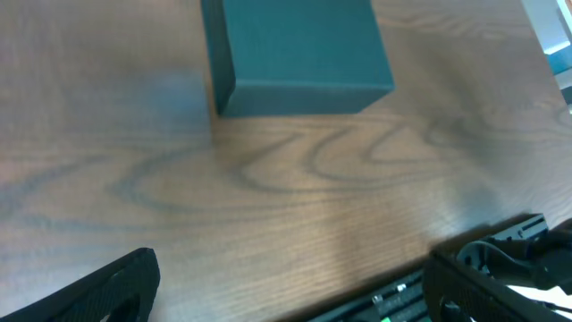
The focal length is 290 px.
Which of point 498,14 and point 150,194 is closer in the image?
point 150,194

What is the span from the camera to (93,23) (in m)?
0.300

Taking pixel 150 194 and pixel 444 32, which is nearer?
pixel 150 194

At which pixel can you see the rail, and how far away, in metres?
(393, 300), 0.349 metres

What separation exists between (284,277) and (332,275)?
0.203ft

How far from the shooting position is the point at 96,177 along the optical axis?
26.8 centimetres

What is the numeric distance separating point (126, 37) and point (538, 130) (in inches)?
32.26

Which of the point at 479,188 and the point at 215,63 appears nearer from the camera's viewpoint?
the point at 215,63

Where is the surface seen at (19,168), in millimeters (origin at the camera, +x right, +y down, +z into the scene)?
(-231, 6, 246)

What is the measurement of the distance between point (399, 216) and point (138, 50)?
39.0 cm

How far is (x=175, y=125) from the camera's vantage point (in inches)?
12.21

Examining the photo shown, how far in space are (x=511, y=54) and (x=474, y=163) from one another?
37.0cm

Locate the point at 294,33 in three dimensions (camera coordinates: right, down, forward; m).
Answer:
(0.006, -0.134, 0.302)

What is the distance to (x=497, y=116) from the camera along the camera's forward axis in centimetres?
59.0

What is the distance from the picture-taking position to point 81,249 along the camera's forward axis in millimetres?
251

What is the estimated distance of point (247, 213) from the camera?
12.62 inches

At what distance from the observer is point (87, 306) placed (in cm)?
6.4

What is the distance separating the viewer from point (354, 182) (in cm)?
39.3
